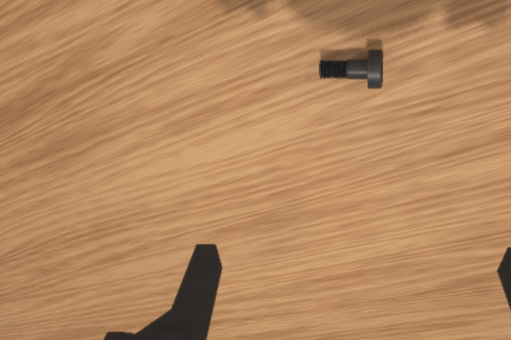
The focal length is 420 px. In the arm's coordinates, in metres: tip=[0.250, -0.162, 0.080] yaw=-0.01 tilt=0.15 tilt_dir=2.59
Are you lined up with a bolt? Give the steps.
Bolt: pixel (356, 69)
Going straight down, the gripper lands at: (374, 81)
Error right in the picture ≈ -0.011 m
Error up in the picture ≈ 0.004 m
Picture right, in the arm's axes = (cos(yaw), sin(yaw)) = (cos(-0.01), sin(-0.01)) = (1.000, -0.010)
Picture up, in the arm's axes = (-sin(yaw), cos(yaw)) = (0.010, 1.000)
Move = error right × picture right + error up × picture up = -0.011 × (1.000, -0.010) + 0.004 × (0.010, 1.000) = (-0.011, 0.004) m
Goal = tip + move = (0.250, -0.162) + (-0.011, 0.004) = (0.239, -0.158) m
Distance to move = √((-0.011)² + 0.004²) = 0.012 m
Lined up (within 0.02 m)? 0.012 < 0.02, so yes
